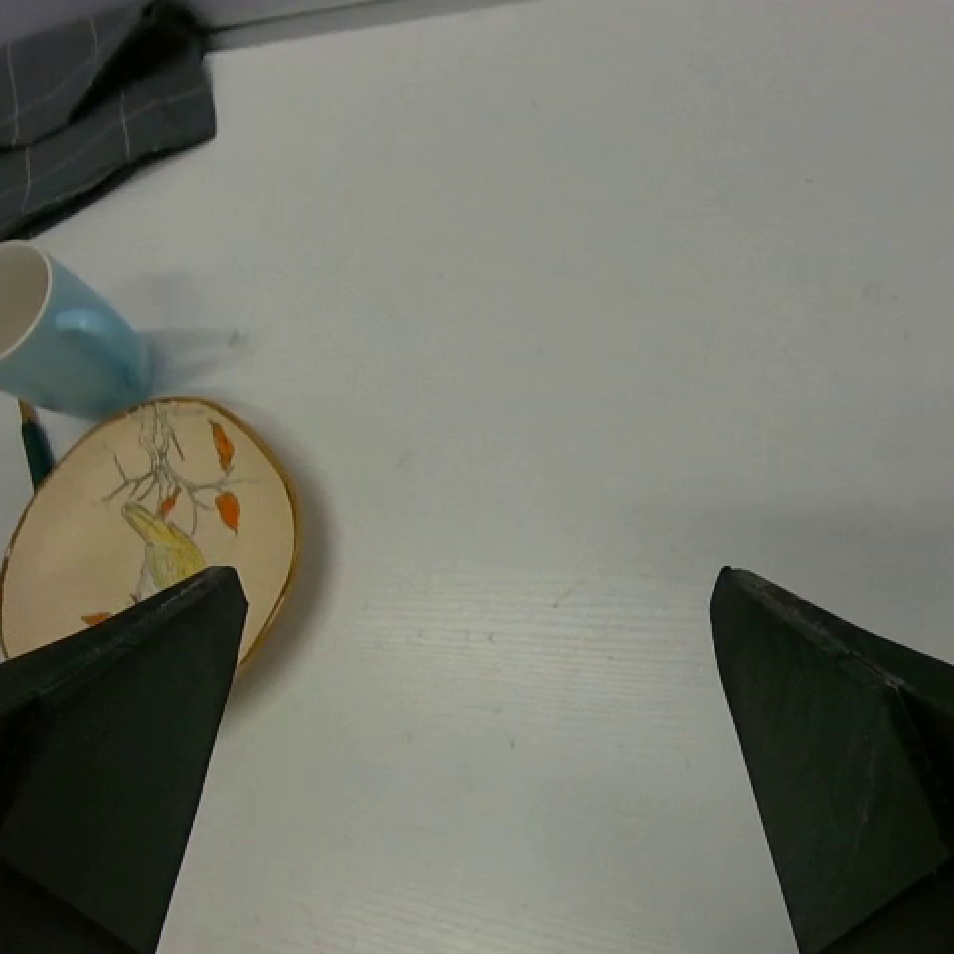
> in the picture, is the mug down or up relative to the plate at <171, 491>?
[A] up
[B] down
[A]
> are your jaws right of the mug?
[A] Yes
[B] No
[A]
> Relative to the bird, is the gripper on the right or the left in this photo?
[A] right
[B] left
[A]
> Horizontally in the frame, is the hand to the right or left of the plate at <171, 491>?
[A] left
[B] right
[B]
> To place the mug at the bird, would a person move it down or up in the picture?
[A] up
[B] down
[B]
